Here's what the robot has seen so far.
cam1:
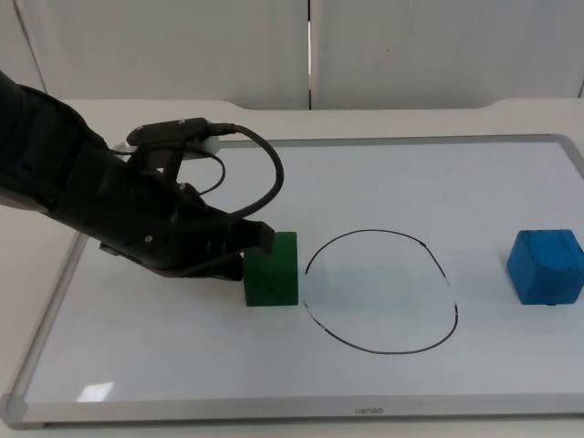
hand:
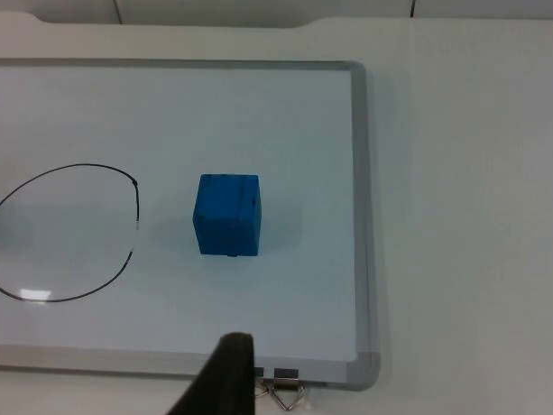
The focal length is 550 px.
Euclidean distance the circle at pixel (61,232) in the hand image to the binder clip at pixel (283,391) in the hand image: 248 mm
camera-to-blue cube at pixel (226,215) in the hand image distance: 430 mm
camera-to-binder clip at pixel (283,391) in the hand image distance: 394 mm
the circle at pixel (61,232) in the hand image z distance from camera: 495 mm
